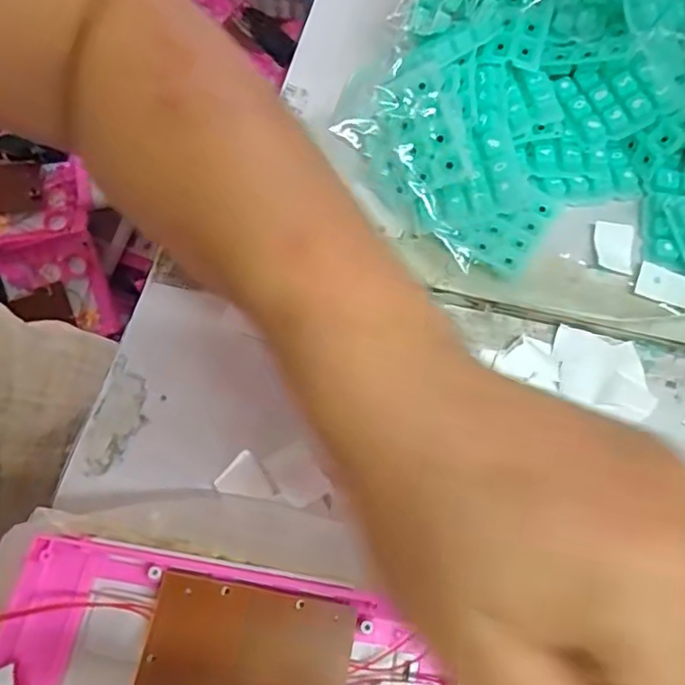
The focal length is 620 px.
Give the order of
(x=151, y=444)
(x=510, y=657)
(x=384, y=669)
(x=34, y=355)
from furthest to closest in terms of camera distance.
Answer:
1. (x=34, y=355)
2. (x=151, y=444)
3. (x=384, y=669)
4. (x=510, y=657)

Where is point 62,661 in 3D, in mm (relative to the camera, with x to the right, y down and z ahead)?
(-100, 115, 235)

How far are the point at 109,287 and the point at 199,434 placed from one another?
1.860ft

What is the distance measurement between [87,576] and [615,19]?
1.206 ft

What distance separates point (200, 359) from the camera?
1.030ft

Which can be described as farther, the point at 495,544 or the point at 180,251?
the point at 180,251

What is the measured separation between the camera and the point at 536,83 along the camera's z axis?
1.079ft

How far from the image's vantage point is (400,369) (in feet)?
0.517

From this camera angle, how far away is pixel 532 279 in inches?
12.29

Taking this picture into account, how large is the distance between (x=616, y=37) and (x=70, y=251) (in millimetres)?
664

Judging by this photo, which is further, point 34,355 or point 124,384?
point 34,355

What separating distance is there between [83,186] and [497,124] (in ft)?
2.024

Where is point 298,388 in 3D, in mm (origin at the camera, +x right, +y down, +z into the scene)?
(-12, 13, 176)

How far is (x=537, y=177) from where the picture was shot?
1.091 ft

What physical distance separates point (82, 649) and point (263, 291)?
155 mm

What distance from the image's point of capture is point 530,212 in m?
0.321

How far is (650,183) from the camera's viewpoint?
329 millimetres

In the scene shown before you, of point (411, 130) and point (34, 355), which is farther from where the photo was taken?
point (34, 355)

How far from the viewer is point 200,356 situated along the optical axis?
0.314 metres

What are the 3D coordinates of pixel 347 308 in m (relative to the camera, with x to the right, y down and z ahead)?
(0.002, -0.010, 0.168)

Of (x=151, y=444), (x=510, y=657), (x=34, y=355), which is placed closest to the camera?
(x=510, y=657)

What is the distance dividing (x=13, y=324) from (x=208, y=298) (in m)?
0.181

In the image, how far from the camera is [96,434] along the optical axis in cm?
29.8
